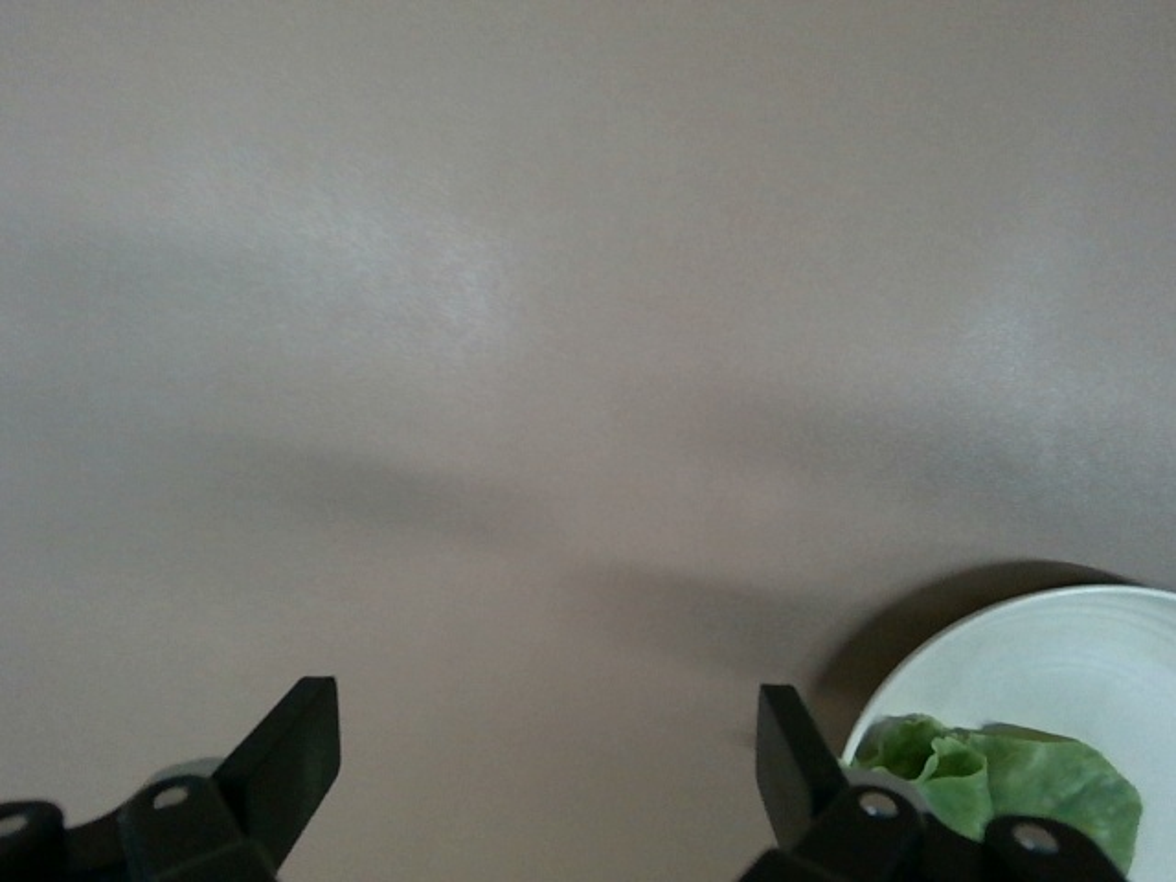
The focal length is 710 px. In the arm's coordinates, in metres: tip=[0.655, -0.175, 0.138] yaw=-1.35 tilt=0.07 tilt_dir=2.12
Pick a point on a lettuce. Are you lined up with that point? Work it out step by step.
Lettuce: at (974, 776)
Where the gripper would land: (592, 557)
Error right in the picture ≈ 0.153 m
Error up in the picture ≈ -0.082 m
Picture right, in the arm's axes = (cos(yaw), sin(yaw)) = (cos(-1.35), sin(-1.35)) = (0.219, -0.976)
Picture up, in the arm's axes = (-sin(yaw), cos(yaw)) = (0.976, 0.219)
Move = error right × picture right + error up × picture up = 0.153 × (0.219, -0.976) + (-0.082) × (0.976, 0.219) = (-0.047, -0.167) m
Target = tip + move = (0.655, -0.175) + (-0.047, -0.167) = (0.608, -0.342) m
Length of the move = √((-0.047)² + (-0.167)²) = 0.173 m
Lined up (within 0.02 m)? 0.173 ≥ 0.02, so no
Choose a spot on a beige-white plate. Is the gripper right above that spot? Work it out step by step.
Beige-white plate: at (1075, 662)
Where the gripper would land: (592, 557)
Error right in the picture ≈ 0.199 m
Error up in the picture ≈ -0.042 m
Picture right, in the arm's axes = (cos(yaw), sin(yaw)) = (cos(-1.35), sin(-1.35)) = (0.219, -0.976)
Picture up, in the arm's axes = (-sin(yaw), cos(yaw)) = (0.976, 0.219)
Move = error right × picture right + error up × picture up = 0.199 × (0.219, -0.976) + (-0.042) × (0.976, 0.219) = (0.003, -0.203) m
Target = tip + move = (0.655, -0.175) + (0.003, -0.203) = (0.658, -0.378) m
Length of the move = √(0.003² + (-0.203)²) = 0.203 m
Lined up (within 0.02 m)? 0.203 ≥ 0.02, so no
